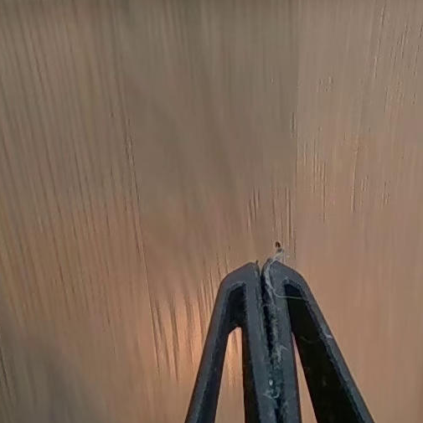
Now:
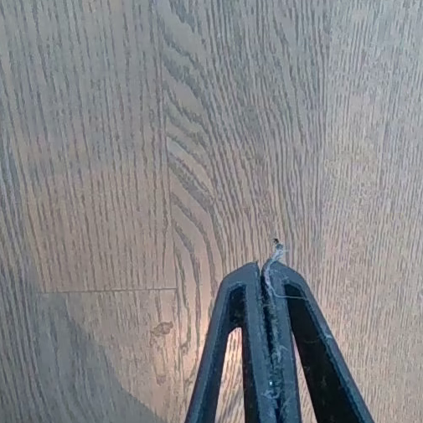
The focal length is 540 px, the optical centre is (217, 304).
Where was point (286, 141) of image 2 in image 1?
[257, 174]
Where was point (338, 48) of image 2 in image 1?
[306, 80]
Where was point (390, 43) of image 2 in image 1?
[358, 73]
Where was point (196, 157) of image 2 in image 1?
[166, 192]
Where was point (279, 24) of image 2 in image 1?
[244, 58]
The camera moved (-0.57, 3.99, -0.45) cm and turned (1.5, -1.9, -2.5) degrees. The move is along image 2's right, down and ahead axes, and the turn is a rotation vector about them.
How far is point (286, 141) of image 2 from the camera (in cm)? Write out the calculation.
Match in image 1: (257, 174)
Lens distortion: small
Without the rotation = (257, 174) rotated by (-1.5, 1.9, 2.5) degrees = (280, 191)
Parallax in y = 191 - 141 = 50 px
Pixels from centre = 191 - 304 = -113 px
Depth = (focal length · move down - pixels from centre · move ahead) / parallax = (540 · 3.99 - (-113) · (-0.45)) / 50 = (2154.6 - 50.85) / 50 = 2103.75 / 50 = 42.1 cm
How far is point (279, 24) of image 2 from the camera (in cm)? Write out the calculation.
Match in image 1: (244, 58)
Lens distortion: small
Without the rotation = (244, 58) rotated by (-1.5, 1.9, 2.5) degrees = (272, 76)
Parallax in y = 76 - 24 = 52 px
Pixels from centre = 76 - 304 = -228 px
Depth = (focal length · move down - pixels from centre · move ahead) / parallax = (540 · 3.99 - (-228) · (-0.45)) / 52 = (2154.6 - 102.6) / 52 = 2052 / 52 = 39.5 cm
